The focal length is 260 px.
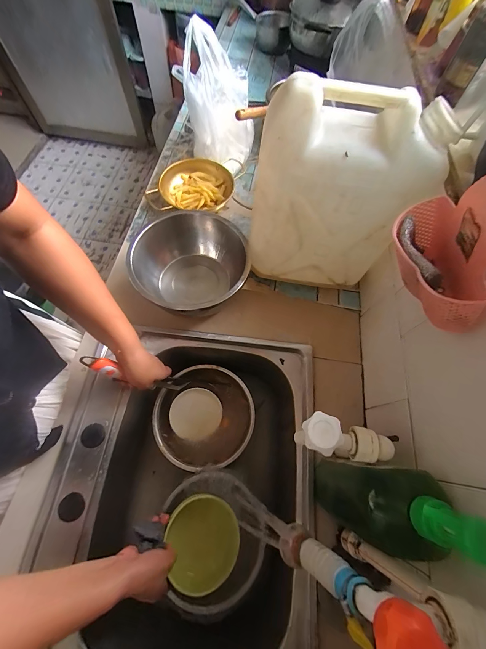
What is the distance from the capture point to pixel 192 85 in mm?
610

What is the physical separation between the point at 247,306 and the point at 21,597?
0.511 metres

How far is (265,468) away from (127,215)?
65.97 inches

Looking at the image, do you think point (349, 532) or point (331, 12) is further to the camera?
point (331, 12)

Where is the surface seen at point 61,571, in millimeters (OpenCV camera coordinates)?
(-219, 297, 312)

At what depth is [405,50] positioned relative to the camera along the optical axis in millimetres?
549

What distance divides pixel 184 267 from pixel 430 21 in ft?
2.252

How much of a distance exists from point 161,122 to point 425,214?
1834 millimetres

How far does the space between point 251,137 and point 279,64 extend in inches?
22.46

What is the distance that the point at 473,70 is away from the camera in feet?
1.254

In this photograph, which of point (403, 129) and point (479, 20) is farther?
point (479, 20)

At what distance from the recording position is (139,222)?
661mm

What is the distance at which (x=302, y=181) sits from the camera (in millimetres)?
361

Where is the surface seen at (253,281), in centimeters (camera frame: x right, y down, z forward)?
(2.4, -9.9, 60.6)

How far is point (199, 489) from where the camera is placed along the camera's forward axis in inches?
19.17

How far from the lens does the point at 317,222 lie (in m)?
0.401

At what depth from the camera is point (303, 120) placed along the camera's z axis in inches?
12.71

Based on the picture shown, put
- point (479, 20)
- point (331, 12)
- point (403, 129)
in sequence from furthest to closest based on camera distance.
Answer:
1. point (331, 12)
2. point (479, 20)
3. point (403, 129)

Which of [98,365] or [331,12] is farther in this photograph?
[331,12]

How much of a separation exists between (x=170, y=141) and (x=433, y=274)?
84.1cm

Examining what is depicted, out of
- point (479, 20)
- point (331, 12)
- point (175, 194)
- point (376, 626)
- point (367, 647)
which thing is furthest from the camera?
point (331, 12)

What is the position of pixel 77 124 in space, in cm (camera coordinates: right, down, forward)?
(-113.0, -135.8, 176.7)

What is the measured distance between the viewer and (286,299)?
1.961 feet
